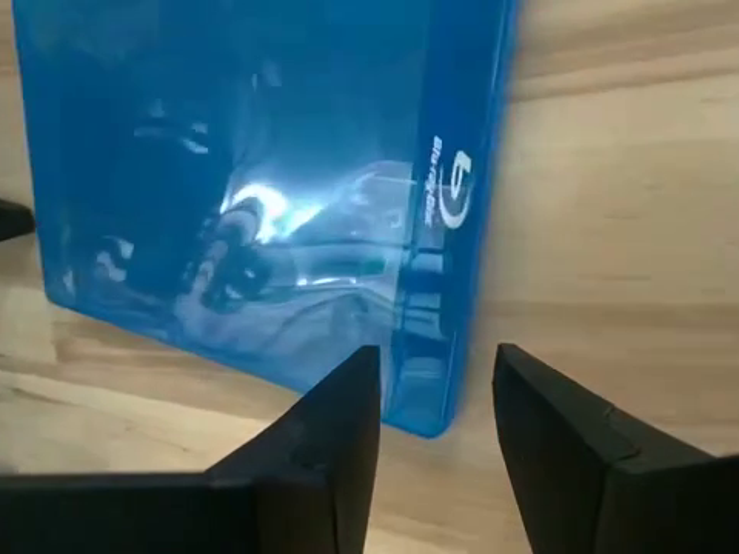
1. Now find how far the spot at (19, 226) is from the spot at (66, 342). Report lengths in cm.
About 5.4 cm
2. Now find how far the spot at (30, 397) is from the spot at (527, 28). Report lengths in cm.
About 27.3 cm
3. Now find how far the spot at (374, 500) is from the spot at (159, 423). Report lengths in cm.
About 10.0 cm
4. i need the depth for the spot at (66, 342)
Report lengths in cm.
About 22.7 cm
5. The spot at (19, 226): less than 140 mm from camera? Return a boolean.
False
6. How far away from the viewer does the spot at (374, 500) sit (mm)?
About 166 mm
